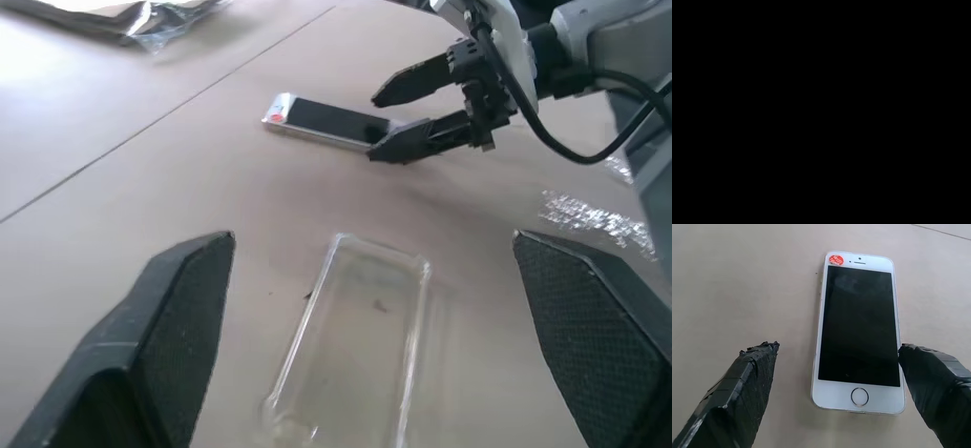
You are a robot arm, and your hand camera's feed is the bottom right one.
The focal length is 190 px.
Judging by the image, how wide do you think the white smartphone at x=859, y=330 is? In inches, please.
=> 2.1 inches
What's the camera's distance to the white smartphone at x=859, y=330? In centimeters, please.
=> 11.9 centimeters
